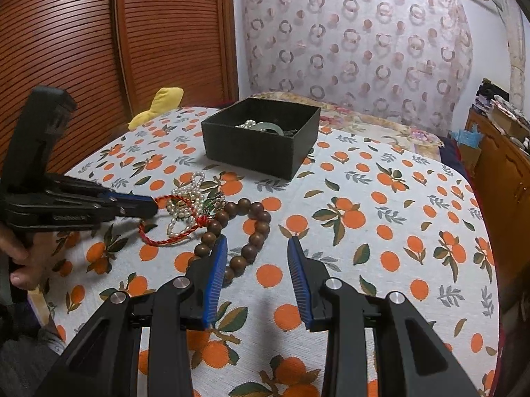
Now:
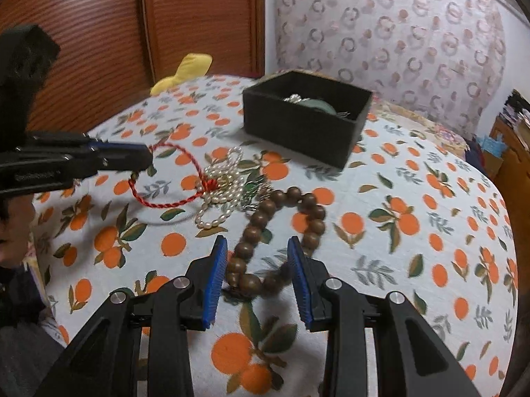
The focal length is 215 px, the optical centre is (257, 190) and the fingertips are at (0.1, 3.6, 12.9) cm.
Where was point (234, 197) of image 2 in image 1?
[196, 212]
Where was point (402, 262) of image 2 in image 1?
[346, 252]
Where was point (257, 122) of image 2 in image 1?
[216, 148]
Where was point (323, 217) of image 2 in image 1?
[269, 221]
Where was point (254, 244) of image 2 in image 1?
[210, 245]
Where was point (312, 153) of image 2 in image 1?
[264, 169]
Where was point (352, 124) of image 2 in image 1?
[293, 140]
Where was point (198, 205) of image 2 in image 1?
[168, 220]
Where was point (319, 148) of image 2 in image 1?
[268, 164]
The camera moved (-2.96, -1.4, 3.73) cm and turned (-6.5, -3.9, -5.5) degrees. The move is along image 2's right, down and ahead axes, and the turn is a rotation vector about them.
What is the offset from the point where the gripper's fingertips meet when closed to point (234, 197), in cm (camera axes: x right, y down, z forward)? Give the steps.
In image 1: (196, 212)
Lens distortion: too large to triangulate
Depth by eye ≈ 18.3 cm
Right of the camera = (x − centre x) × depth / focal length = (234 − 257) × 18.3 / 215 = -2.0 cm
Down from the camera = (y − centre y) × depth / focal length = (197 − 190) × 18.3 / 215 = 0.6 cm
Offset = (right, down, depth) − fingertips = (-2.0, 0.6, 18.3) − (0.1, 3.6, 12.9) = (-2.1, -3.0, 5.4) cm
Between the fingers? no
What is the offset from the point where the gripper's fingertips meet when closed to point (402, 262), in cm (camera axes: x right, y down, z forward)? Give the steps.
In image 1: (346, 252)
Lens distortion: too large to triangulate
Depth by eye ≈ 13.4 cm
Right of the camera ≈ 11.4 cm
Down from the camera ≈ 5.7 cm
Offset = (right, down, depth) − fingertips = (11.4, 5.7, 13.4) − (0.1, 3.6, 12.9) = (11.3, 2.1, 0.5) cm
Between the fingers? no
